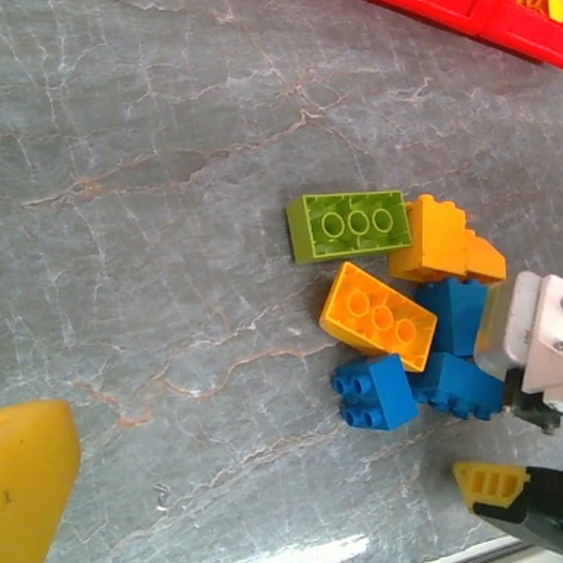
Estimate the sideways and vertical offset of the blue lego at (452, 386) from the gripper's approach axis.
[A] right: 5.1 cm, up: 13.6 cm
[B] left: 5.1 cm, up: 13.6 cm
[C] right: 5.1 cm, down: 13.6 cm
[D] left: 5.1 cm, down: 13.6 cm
[C] right: 5.1 cm, down: 13.6 cm

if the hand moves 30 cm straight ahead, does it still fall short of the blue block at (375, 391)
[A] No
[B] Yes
[A] No

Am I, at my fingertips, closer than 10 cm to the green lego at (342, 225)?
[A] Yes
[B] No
[B] No

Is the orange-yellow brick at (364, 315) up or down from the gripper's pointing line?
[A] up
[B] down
[B] down

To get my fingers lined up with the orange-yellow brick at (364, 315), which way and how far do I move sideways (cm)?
Right: 0.5 cm

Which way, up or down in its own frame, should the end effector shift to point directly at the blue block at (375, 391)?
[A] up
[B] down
[B] down

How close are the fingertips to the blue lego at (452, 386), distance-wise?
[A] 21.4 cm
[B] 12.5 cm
[A] 21.4 cm

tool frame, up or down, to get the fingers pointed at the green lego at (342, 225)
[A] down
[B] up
[A] down

